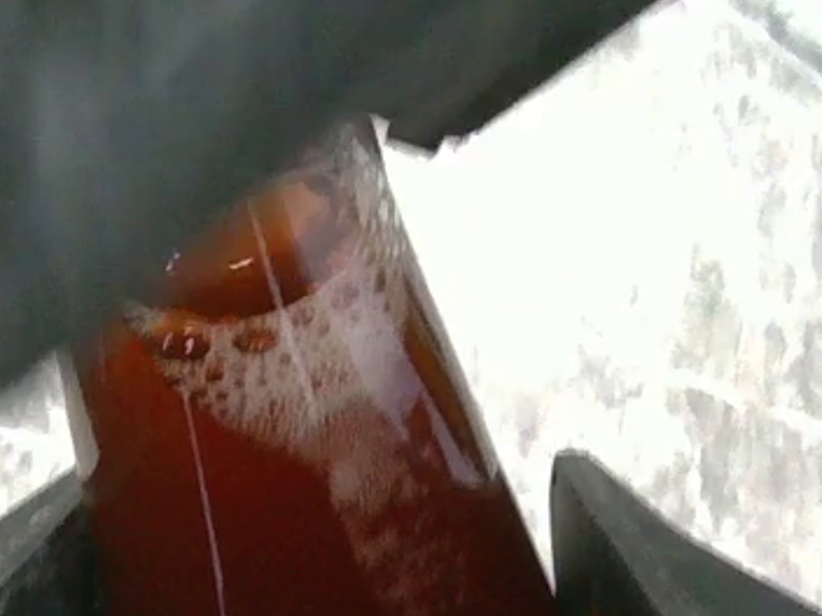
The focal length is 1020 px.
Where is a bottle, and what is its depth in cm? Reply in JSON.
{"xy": [330, 600], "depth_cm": 10.6}
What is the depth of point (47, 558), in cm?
10.5
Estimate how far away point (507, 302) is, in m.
0.316
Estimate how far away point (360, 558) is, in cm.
10.5
